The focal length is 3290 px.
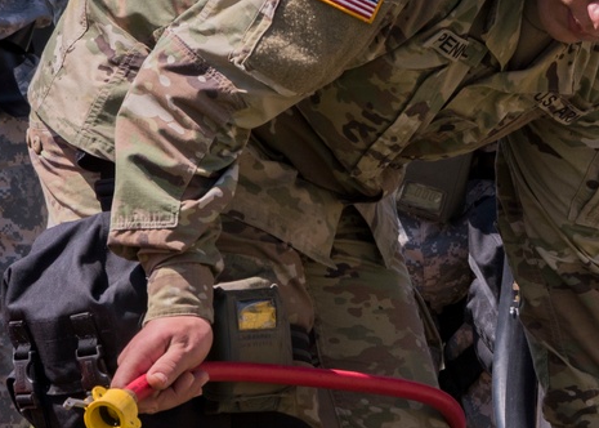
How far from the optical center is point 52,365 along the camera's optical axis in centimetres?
492

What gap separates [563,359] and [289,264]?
0.70 metres

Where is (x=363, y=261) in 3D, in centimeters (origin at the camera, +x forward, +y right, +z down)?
(575, 11, 8)

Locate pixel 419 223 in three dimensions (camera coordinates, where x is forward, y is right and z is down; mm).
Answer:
(7871, 287, 23)

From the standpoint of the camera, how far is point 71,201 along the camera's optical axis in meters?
5.40

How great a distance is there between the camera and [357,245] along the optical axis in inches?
226

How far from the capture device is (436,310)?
8.17m

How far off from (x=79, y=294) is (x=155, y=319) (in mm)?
276

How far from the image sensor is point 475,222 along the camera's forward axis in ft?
25.4

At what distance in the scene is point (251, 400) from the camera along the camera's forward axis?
16.7 feet

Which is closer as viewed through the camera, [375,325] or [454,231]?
[375,325]

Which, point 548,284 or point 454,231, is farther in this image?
point 454,231

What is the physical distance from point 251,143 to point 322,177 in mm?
196

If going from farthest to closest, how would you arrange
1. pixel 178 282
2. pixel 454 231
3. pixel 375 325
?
pixel 454 231 → pixel 375 325 → pixel 178 282

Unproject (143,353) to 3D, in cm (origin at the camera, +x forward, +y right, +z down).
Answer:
(457, -22, 19)

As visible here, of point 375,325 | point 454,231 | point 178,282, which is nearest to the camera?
point 178,282

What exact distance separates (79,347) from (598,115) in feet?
3.69

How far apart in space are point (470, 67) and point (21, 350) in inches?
32.1

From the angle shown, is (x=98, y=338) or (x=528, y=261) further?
(x=528, y=261)

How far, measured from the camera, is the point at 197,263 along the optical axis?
4735 millimetres

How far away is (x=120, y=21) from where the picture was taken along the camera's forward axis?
5328mm

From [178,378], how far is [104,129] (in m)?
0.68

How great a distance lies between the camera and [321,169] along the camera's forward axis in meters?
5.41
